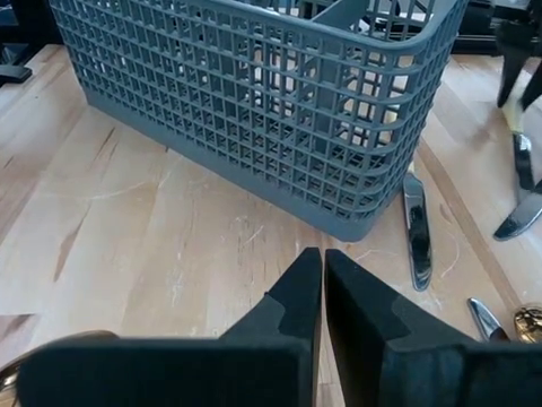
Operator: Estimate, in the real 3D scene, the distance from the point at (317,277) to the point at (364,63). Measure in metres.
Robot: I'd say 0.118 metres.
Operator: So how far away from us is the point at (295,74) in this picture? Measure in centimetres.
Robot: Somewhere near 19.0 centimetres.
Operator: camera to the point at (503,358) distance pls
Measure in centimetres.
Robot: Its depth is about 3.3 centimetres.
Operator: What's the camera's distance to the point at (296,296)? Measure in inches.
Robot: I'd say 2.9 inches.
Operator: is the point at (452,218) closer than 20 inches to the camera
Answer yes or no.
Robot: yes
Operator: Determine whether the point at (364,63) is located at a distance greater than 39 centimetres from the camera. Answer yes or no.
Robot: no
